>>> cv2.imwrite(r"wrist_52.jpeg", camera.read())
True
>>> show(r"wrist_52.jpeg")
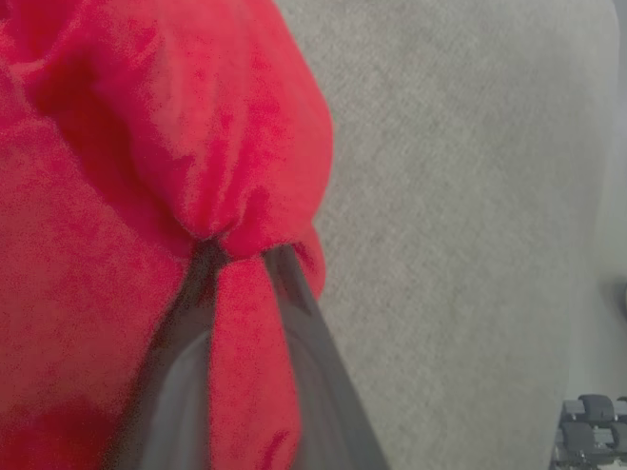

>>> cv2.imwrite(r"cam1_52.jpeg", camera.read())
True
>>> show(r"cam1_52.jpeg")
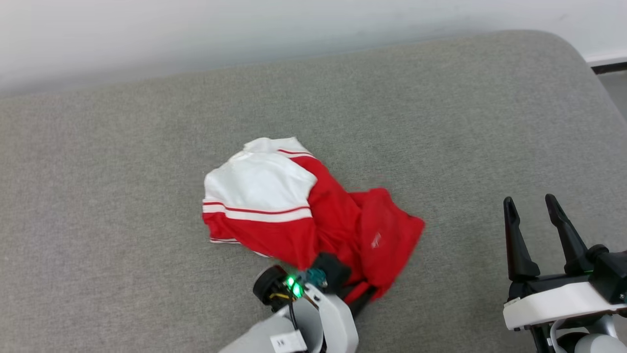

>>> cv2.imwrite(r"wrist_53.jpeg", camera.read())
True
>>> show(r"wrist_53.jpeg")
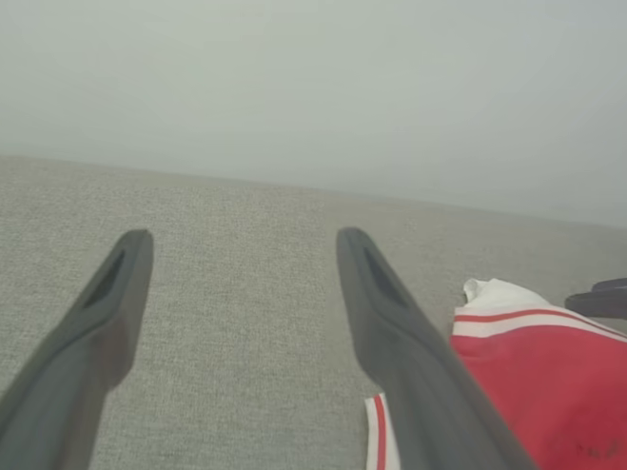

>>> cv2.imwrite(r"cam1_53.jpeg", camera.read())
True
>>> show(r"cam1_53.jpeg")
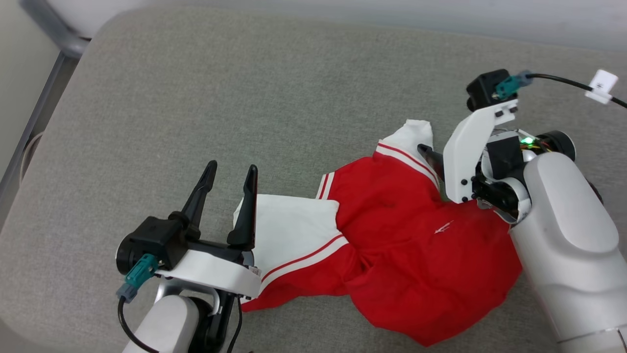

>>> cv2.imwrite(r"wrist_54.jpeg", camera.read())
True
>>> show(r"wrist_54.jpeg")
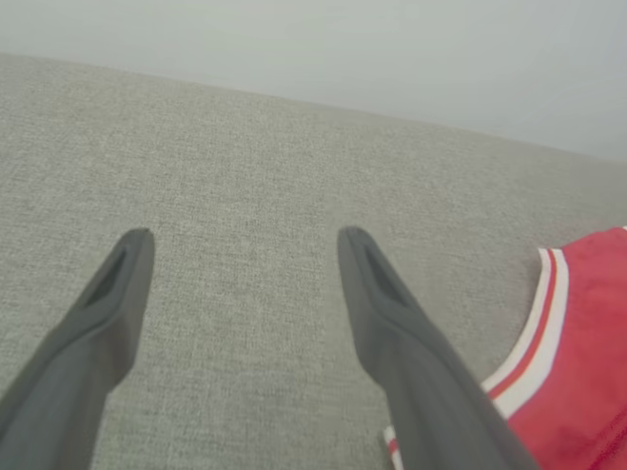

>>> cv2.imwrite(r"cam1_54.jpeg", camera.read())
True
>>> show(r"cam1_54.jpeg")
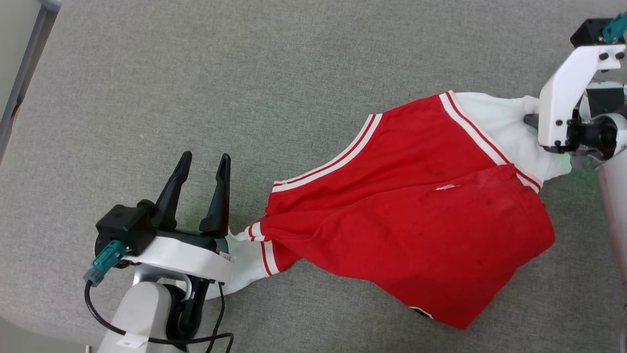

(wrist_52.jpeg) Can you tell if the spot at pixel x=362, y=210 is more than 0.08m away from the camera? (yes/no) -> Yes
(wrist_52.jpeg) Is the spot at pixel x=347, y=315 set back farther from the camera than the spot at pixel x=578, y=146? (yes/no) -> No
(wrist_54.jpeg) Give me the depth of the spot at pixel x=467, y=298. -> 0.228m, roughly.
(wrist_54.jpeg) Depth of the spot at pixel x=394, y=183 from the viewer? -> 0.294m, roughly.
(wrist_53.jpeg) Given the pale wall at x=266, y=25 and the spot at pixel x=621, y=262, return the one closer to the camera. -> Should be the spot at pixel x=621, y=262.
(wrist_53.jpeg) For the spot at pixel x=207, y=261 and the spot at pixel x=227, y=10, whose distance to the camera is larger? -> That would be the spot at pixel x=227, y=10.
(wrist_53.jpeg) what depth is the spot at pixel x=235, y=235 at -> Roughly 0.344m from the viewpoint.
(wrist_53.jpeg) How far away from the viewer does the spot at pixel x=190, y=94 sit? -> Roughly 0.533m from the viewpoint.
